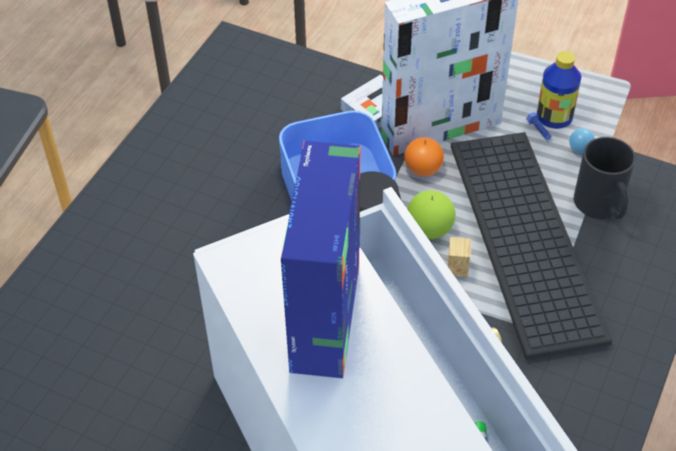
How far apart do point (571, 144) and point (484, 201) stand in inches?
7.63

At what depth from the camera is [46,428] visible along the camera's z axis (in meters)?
1.599

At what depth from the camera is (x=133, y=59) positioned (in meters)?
3.175

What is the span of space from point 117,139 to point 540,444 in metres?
1.919

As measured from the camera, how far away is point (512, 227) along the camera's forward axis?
5.907 feet

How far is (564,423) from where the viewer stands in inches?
62.90

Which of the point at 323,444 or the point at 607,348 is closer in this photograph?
the point at 323,444

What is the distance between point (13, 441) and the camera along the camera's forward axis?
1.587 m

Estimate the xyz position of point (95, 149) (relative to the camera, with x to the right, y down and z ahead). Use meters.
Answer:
(-0.625, -0.195, 2.956)

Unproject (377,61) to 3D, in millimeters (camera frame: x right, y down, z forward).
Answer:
(110, -451, 3161)

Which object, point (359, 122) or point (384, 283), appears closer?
point (384, 283)

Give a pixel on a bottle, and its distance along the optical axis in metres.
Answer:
(559,91), 1.897 metres

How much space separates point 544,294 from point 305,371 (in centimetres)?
53.9

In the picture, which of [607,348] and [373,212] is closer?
[373,212]

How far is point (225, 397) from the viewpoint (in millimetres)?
1620

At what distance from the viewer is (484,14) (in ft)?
5.770

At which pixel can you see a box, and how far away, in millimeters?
(444, 68), 1813 millimeters

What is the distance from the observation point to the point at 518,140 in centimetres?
192.2

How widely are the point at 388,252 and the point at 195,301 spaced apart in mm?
346
